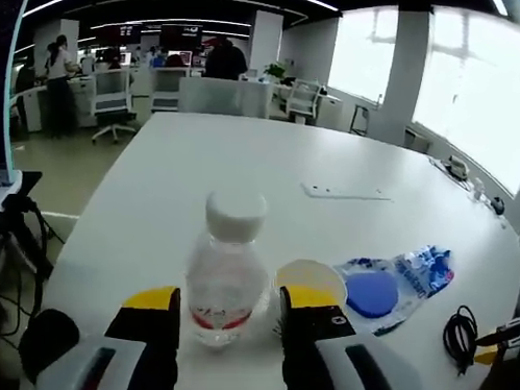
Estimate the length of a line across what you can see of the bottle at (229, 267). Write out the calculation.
Physical span ≈ 4.4 cm
Edges: (189, 269), (263, 266)
Span in the image = √((263 - 189)² + (269 - 266)²) = 74 px
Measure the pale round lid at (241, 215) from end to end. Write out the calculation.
Physical span ≈ 2.8 cm
Edges: (206, 215), (265, 215)
Span in the image = 265 - 206 = 59 px
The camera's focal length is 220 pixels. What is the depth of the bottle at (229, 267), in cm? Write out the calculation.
Distance = focal length · physical span / span in the image = 220 · 4.4 / 74 = 13.1 cm
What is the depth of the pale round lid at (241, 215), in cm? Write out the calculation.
Distance = focal length · physical span / span in the image = 220 · 2.8 / 59 = 10.4 cm
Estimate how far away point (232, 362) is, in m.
0.173
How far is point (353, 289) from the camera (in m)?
0.245
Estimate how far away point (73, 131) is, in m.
2.596
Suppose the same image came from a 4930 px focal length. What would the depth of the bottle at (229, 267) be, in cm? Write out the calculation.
Distance = focal length · physical span / span in the image = 4930 · 4.4 / 74 = 293.1 cm
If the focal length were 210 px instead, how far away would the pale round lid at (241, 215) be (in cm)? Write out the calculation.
Distance = focal length · physical span / span in the image = 210 · 2.8 / 59 = 10.0 cm
